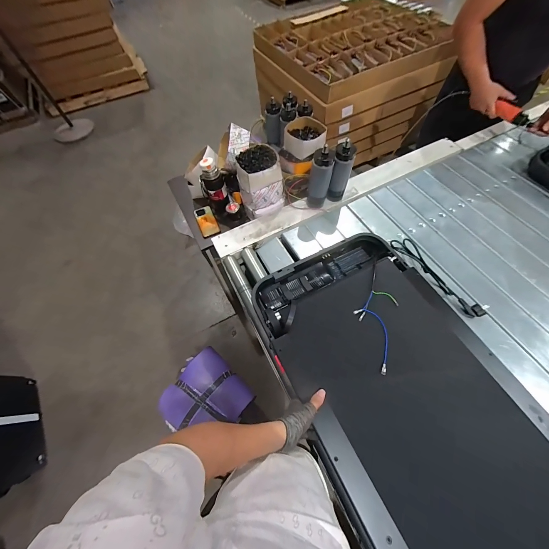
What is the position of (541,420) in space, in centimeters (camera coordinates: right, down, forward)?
(60.6, 33.2, 53.3)

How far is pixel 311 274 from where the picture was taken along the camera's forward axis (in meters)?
0.800

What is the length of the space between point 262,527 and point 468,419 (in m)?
0.694

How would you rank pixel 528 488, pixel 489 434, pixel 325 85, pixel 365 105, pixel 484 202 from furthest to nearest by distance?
pixel 365 105, pixel 325 85, pixel 484 202, pixel 489 434, pixel 528 488

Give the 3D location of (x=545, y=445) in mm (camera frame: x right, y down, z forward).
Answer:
(608, 384, 527)

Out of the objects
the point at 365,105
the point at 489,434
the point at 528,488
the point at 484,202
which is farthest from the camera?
the point at 365,105

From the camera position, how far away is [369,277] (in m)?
0.682

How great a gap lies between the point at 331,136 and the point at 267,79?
71.7 centimetres

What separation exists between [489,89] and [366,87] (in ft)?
2.192

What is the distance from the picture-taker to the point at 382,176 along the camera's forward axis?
99.3 centimetres

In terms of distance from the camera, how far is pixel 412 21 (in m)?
1.530

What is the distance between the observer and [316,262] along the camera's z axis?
2.539 ft

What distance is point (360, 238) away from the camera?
31.18 inches

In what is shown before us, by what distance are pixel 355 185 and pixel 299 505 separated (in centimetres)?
100.1

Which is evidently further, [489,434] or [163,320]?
[163,320]

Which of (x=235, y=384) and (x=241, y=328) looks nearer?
(x=235, y=384)

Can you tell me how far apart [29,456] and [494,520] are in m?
1.730

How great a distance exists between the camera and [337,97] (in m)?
1.374

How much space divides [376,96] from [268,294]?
1.551 metres

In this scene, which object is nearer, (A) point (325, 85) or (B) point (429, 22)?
(A) point (325, 85)

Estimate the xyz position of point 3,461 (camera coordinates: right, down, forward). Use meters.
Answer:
(-1.144, 0.790, 0.992)

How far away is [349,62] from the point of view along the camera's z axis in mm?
1390

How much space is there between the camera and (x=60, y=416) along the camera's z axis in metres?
1.177
